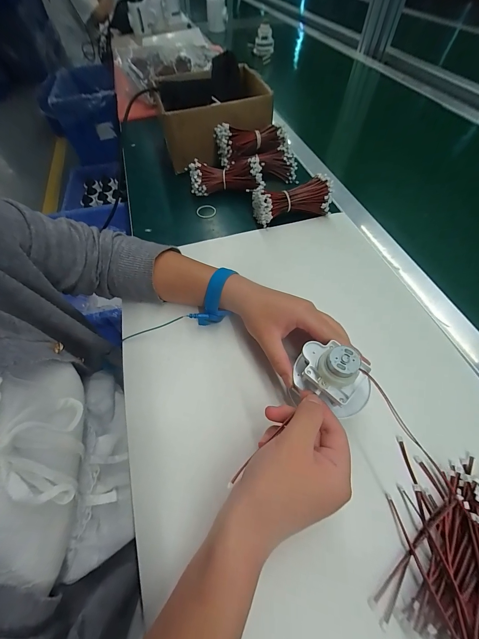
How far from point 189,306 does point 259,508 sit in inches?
9.04

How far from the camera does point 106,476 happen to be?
0.287 metres

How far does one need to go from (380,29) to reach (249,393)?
1.492 m

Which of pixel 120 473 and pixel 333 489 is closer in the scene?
pixel 333 489

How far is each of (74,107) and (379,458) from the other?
5.675ft

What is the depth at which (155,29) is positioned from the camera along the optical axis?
3.601 ft

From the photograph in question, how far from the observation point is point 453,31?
1.157 meters

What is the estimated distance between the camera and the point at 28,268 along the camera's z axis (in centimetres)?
23.3

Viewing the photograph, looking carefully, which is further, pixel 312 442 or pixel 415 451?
pixel 415 451

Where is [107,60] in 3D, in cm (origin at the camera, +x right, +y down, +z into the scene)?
(-69.8, -137.2, 133.0)

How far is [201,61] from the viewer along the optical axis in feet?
1.987

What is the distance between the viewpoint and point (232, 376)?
0.309 meters

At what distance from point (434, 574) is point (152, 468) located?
245mm

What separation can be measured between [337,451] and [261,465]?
0.191 feet

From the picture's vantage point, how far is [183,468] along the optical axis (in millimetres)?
269

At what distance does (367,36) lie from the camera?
104.3cm

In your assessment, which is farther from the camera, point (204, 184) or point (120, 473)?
point (204, 184)

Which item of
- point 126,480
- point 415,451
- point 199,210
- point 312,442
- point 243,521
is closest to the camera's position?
point 243,521

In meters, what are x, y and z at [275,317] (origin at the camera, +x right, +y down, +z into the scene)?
(0.036, -0.003, 0.268)

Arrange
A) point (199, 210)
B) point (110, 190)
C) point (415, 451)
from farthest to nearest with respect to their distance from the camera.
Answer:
point (110, 190), point (199, 210), point (415, 451)

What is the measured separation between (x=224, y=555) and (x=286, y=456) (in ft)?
0.232

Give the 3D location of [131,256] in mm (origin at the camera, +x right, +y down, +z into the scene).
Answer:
(-134, -78, 315)

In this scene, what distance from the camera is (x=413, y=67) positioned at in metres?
0.933
